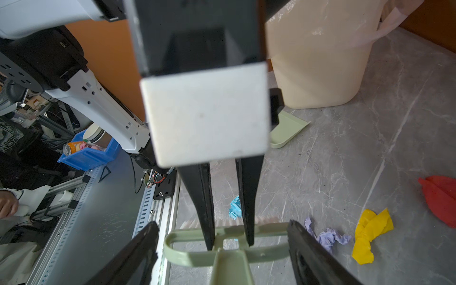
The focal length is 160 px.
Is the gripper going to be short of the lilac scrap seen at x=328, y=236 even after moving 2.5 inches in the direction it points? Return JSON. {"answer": true}
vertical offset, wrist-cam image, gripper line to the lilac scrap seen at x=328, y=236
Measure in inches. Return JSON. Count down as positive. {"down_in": 6.6}
